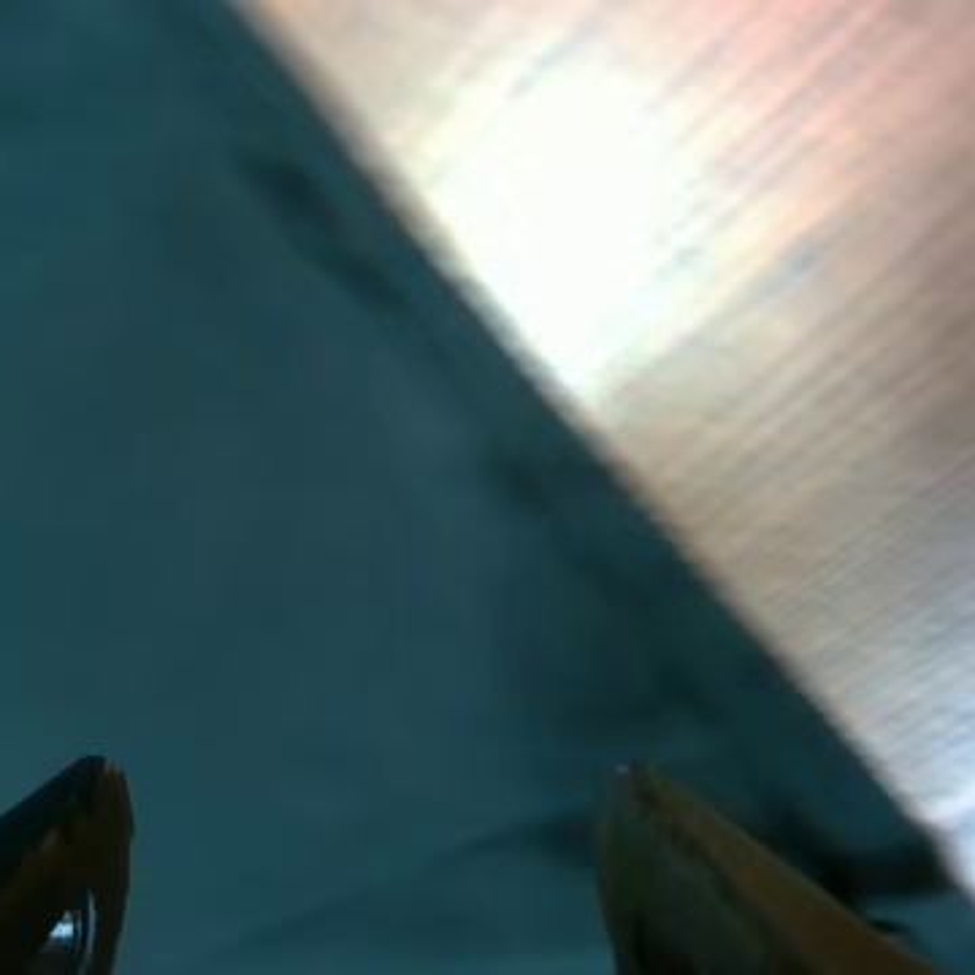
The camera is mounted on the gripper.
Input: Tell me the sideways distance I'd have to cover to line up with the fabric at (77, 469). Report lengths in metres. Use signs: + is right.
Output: -0.073
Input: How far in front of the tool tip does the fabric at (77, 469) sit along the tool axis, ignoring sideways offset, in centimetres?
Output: 13.3
